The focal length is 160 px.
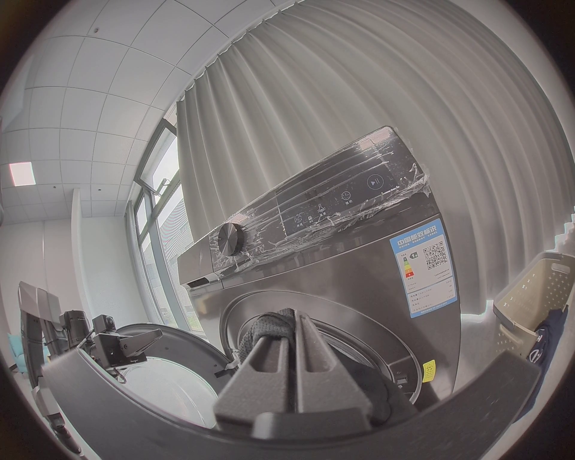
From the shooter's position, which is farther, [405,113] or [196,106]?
[196,106]

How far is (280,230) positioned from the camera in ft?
0.72

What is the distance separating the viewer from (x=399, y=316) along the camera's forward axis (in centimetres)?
15.8

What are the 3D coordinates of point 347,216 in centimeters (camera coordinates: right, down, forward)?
(6.8, -1.5, 17.2)

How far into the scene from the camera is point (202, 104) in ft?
3.66

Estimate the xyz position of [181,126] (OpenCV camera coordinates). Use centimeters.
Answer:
(-114.0, -110.6, 127.6)

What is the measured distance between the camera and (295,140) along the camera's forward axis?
0.74m

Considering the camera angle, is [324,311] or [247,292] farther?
[247,292]

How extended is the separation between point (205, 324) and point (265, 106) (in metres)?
1.16

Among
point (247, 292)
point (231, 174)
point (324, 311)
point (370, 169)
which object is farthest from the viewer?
point (231, 174)

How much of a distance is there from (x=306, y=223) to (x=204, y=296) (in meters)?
0.32

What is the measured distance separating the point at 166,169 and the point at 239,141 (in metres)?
1.84

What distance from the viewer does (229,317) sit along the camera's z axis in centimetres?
31.7

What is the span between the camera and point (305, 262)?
8.28 inches

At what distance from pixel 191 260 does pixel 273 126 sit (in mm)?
847

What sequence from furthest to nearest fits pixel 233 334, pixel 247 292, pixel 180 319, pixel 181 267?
pixel 180 319
pixel 181 267
pixel 233 334
pixel 247 292

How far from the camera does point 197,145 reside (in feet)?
3.69

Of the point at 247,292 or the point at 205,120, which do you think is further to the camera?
the point at 205,120

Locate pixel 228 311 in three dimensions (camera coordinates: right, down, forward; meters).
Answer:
(-0.135, 0.185, 0.312)

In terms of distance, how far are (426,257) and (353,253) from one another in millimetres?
89

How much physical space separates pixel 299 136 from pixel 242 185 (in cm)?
43.9

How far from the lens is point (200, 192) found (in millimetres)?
1103

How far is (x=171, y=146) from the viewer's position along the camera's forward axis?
1.80 metres
